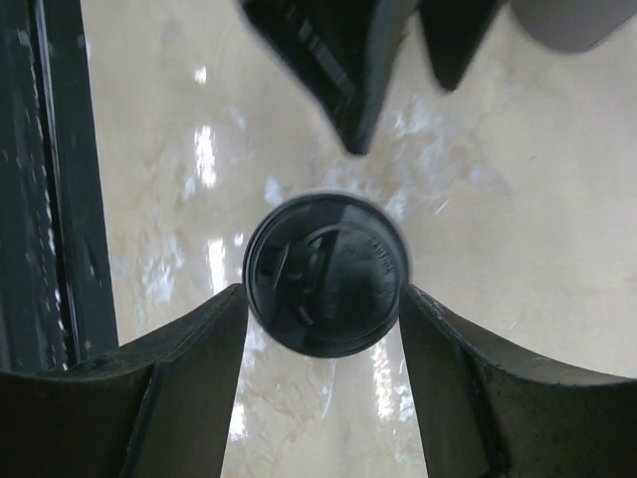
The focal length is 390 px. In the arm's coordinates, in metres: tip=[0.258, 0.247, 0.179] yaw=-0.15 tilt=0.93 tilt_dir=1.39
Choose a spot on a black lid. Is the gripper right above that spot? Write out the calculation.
Black lid: at (325, 263)
Going straight down, the gripper lands at: (319, 285)
Error right in the image ~ 0.003 m
Error up in the image ~ 0.011 m
Image right, in the arm's axes = (cos(yaw), sin(yaw)) = (cos(-0.15), sin(-0.15)) = (0.989, -0.149)
Image up, in the arm's axes = (-sin(yaw), cos(yaw)) = (0.149, 0.989)
Move = error right * image right + error up * image up = 0.003 * (0.989, -0.149) + 0.011 * (0.149, 0.989) = (0.005, 0.010) m
Target = tip + move = (0.258, 0.247) + (0.005, 0.010) = (0.263, 0.257) m
Distance to move = sqrt(0.005**2 + 0.010**2) = 0.011 m
Lined up (within 0.02 m)? 0.011 < 0.02, so yes
